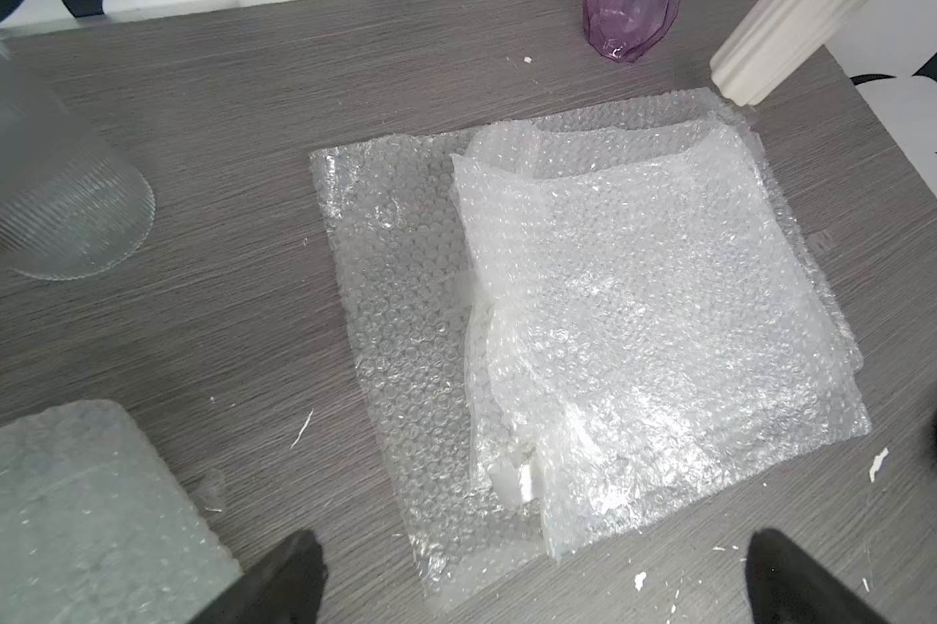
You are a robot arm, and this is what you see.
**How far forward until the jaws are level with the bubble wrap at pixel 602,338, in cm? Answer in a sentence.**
Counting only the direction the gripper points, the bubble wrap at pixel 602,338 is ahead of the jaw tips by 22.4 cm.

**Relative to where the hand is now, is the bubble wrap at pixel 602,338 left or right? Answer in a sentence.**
From the hand's current position, the bubble wrap at pixel 602,338 is to the right.

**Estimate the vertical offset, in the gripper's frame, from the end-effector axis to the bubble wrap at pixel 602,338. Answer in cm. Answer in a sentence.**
The up/down move of the end effector in its own frame that lines it up with the bubble wrap at pixel 602,338 is 8.2 cm down.

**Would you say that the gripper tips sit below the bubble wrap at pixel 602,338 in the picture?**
Yes.

